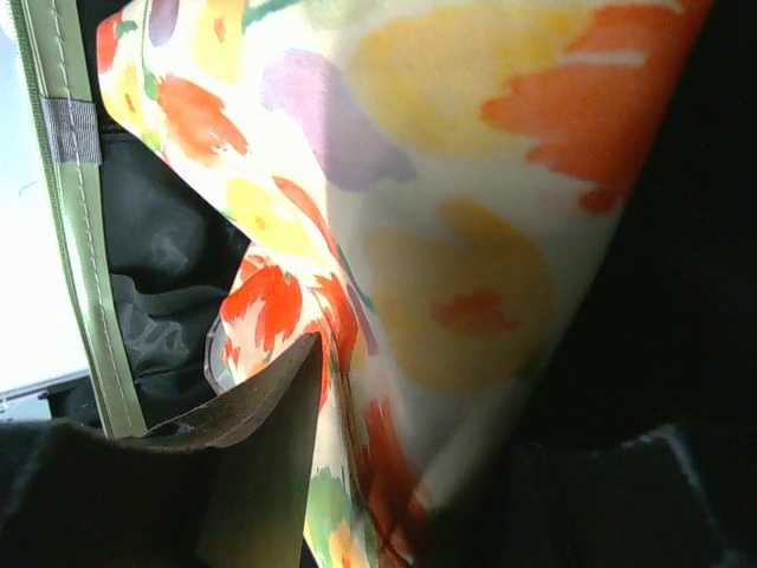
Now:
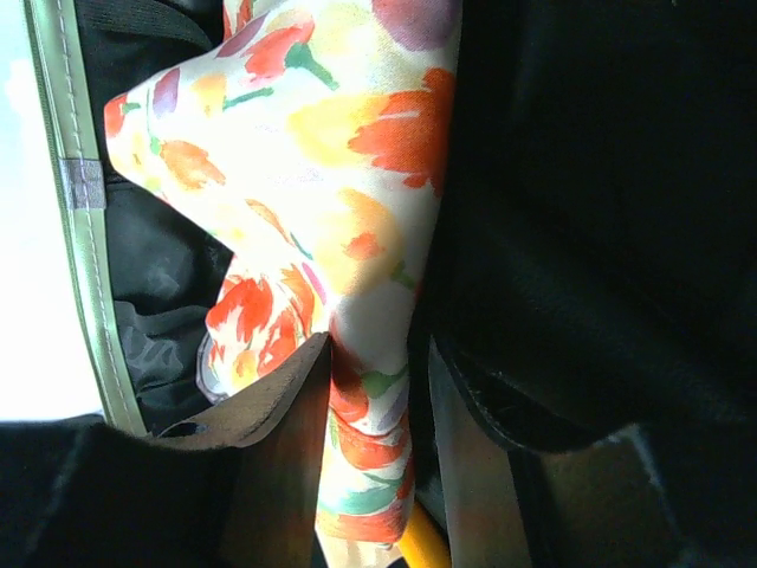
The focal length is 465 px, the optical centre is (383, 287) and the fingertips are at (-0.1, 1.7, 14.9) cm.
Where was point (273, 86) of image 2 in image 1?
out of view
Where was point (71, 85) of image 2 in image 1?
[55, 2]
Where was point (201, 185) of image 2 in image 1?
[213, 149]
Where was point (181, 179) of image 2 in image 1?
[186, 138]
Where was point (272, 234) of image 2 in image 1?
[309, 230]
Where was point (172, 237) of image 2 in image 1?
[180, 203]
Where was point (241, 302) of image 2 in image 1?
[263, 295]
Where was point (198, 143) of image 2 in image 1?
[208, 86]
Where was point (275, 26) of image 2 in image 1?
out of view
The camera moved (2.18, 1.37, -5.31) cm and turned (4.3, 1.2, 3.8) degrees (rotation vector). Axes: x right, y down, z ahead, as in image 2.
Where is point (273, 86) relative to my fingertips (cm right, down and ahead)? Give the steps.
Same point in image 1: out of view, so can't triangulate
Depth ≈ 13.0 cm
Right of the camera = (x - centre x) × depth / focal length = (273 - 383) × 13.0 / 465 = -3.1 cm
Down from the camera = (y - centre y) × depth / focal length = (86 - 287) × 13.0 / 465 = -5.6 cm
Offset = (right, down, depth) - fingertips = (-3.1, -5.6, 13.0) - (-0.1, 1.7, 14.9) = (-3.0, -7.3, -1.9) cm
If I closed now, would that point be between the fingertips? no
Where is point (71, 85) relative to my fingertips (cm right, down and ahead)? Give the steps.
Same point in image 1: (55, 2)
Lens distortion: small
Corrected for the turn = (55, 2) rotated by (-4.3, -1.2, -3.8) degrees = (37, 66)
Disparity in x = 37 - 71 = -34 px
Pixels from centre = 37 - 383 = -346 px
Depth = (focal length × move right - pixels from centre × move ahead) / disparity = (465 × 2.18 - (-346) × (-5.31)) / (-34) = (1013.7 - 1837.26) / (-34) = -823.56 / (-34) = 24.2 cm
Right of the camera ≈ -16.6 cm
Down from the camera ≈ -10.6 cm
Offset = (right, down, depth) - fingertips = (-16.6, -10.6, 24.2) - (-0.1, 1.7, 14.9) = (-16.5, -12.3, 9.3) cm
If I closed now, would that point be between the fingertips? no
